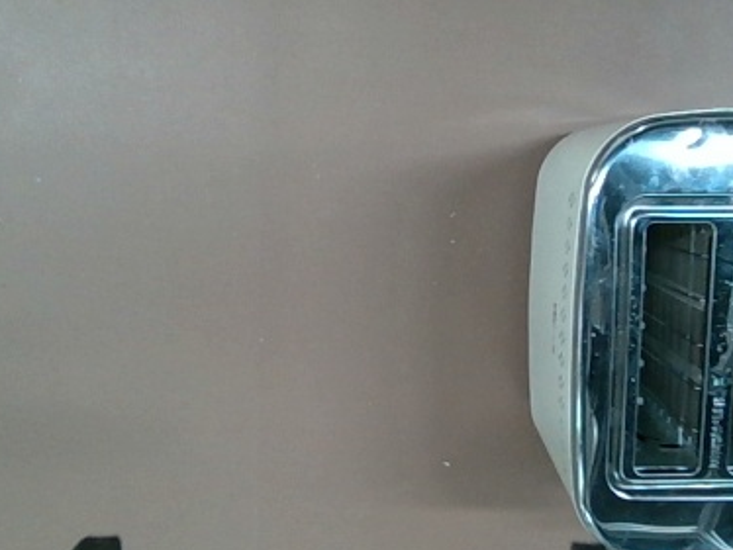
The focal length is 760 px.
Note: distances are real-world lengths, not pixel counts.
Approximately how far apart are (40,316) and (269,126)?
0.233m

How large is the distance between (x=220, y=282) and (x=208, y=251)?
0.026 m

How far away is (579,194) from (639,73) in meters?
0.201

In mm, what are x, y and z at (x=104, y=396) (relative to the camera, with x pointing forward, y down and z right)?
(606, 96, -206)

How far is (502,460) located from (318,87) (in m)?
0.323

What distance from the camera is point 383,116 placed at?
0.566 metres

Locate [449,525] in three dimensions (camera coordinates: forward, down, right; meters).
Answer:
(0.607, 0.202, 0.067)

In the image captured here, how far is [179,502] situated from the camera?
24.22 inches

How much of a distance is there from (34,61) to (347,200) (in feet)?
0.835

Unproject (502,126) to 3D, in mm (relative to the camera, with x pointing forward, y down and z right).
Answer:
(563, -111, 102)

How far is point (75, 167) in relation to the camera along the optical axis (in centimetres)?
58.3

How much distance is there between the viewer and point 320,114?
56.8 cm

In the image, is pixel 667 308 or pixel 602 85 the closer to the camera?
pixel 667 308

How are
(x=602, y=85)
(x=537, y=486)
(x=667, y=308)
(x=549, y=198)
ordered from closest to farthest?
(x=667, y=308)
(x=549, y=198)
(x=602, y=85)
(x=537, y=486)

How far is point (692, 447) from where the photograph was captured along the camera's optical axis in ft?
1.367

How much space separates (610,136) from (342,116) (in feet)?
0.751

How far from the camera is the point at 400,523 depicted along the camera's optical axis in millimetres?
608

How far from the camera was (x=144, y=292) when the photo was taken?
1.948ft

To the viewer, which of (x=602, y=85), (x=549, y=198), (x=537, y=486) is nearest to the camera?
(x=549, y=198)

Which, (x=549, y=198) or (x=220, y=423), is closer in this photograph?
(x=549, y=198)

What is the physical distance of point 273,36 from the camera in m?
0.563

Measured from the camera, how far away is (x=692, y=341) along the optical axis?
415 mm

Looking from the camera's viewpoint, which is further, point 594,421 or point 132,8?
point 132,8
